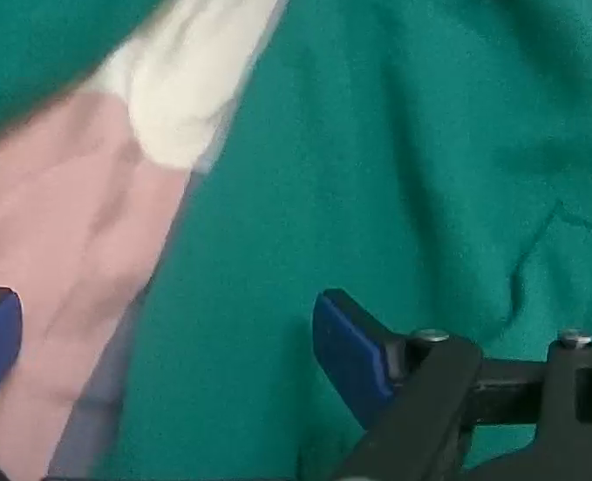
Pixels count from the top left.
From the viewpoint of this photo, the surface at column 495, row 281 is 21 centimetres away.
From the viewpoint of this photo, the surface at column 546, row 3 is 27 centimetres away.
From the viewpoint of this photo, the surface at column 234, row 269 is 19 centimetres away.
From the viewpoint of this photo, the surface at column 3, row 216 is 18 centimetres away.
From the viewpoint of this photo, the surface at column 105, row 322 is 18 centimetres away.
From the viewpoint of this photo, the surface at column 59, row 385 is 16 centimetres away.
